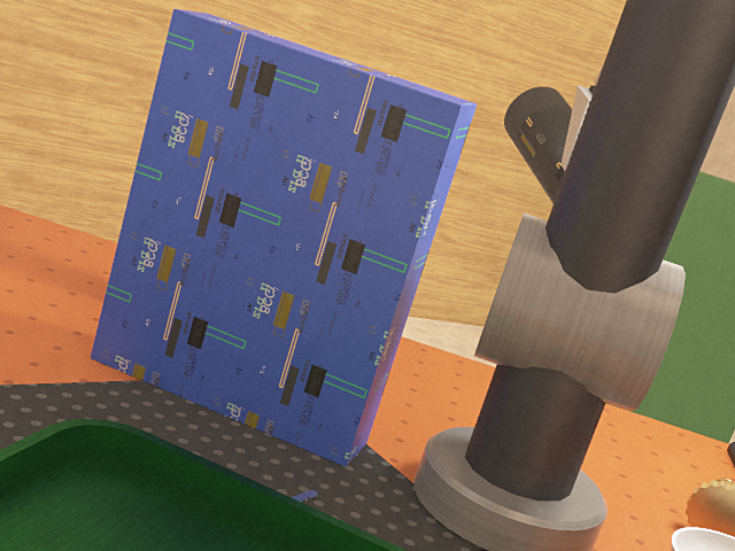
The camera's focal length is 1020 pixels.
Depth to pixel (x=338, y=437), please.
Its depth is about 73.0 cm.
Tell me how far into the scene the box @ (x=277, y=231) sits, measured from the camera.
71.6 cm, roughly.
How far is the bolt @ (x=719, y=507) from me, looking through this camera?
78.7 cm.
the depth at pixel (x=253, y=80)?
About 70.1 cm.
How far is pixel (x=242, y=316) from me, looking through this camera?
73.6 cm or so.
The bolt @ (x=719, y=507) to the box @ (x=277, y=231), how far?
Approximately 40.3 cm.
